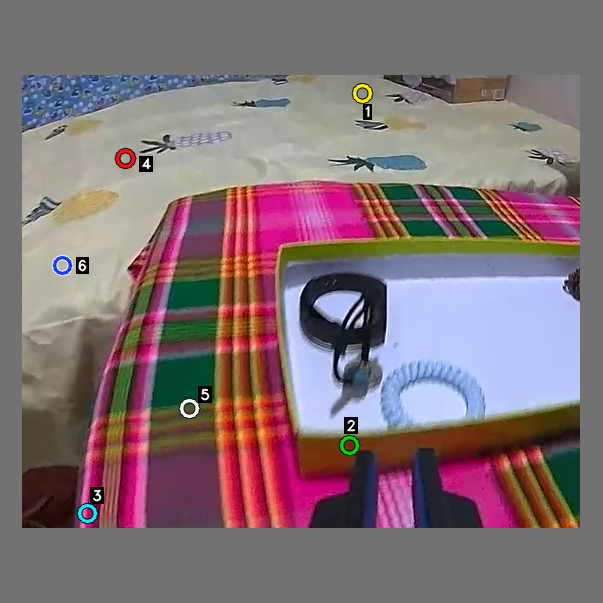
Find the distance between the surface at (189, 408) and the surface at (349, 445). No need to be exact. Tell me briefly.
Around 9cm, point to point.
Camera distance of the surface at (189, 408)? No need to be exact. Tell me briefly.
The camera is 21cm from the surface at (189, 408).
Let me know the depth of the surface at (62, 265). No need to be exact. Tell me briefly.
I'd estimate 46cm.
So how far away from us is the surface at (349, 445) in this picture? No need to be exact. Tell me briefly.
Roughly 16cm from the viewpoint.
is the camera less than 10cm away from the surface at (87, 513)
no
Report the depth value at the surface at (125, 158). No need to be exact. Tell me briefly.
Roughly 77cm from the viewpoint.
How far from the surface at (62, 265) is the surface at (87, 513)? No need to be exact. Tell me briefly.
That's roughly 38cm.
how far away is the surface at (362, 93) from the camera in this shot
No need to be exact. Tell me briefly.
About 124cm.
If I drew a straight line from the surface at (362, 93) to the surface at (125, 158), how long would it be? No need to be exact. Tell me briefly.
81cm or so.
